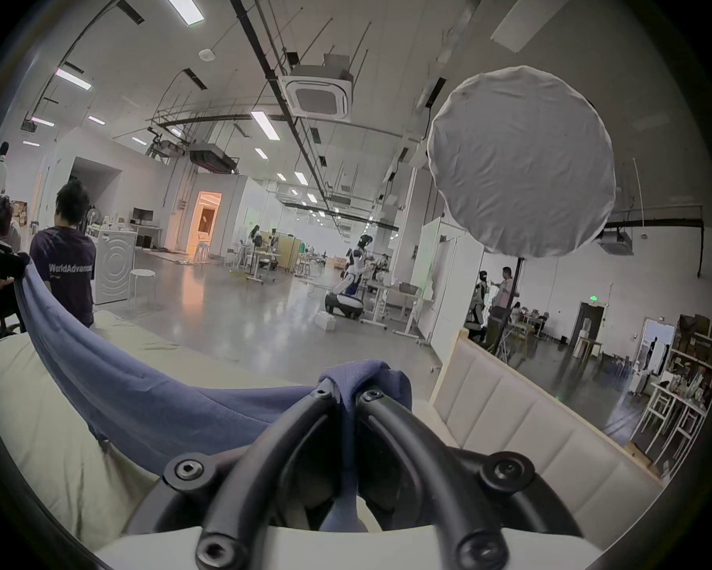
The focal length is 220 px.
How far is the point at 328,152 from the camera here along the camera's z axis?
6471 mm

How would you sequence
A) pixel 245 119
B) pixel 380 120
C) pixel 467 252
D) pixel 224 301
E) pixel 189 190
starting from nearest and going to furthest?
pixel 467 252, pixel 224 301, pixel 245 119, pixel 380 120, pixel 189 190

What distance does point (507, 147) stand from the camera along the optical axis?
0.619 metres

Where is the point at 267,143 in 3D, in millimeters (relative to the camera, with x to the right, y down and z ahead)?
(-2773, -4520, 5758)

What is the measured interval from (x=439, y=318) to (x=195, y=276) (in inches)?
194.35

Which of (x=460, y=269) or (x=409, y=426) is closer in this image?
(x=409, y=426)

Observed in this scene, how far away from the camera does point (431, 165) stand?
901mm

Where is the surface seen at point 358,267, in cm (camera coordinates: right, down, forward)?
(5.3, -31.3, 393.5)

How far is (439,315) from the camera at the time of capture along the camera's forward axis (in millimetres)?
3209

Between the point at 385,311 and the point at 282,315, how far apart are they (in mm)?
2553

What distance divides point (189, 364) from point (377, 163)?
286.44 inches

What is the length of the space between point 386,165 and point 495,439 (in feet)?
24.287

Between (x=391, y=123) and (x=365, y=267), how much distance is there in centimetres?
404.2

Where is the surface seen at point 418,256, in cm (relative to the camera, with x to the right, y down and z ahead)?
(127.2, -58.5, 436.0)

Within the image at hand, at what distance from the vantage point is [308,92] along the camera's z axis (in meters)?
2.300

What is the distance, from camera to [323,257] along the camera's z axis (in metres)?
6.556

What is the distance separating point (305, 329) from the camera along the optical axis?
295.4cm

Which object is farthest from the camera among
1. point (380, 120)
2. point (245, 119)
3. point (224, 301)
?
point (380, 120)

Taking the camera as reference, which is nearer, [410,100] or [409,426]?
[409,426]

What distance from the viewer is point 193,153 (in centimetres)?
462.5

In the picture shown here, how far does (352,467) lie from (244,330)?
8.774 ft

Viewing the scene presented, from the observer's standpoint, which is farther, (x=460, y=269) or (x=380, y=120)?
(x=380, y=120)

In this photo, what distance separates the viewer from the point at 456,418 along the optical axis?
2.309 ft
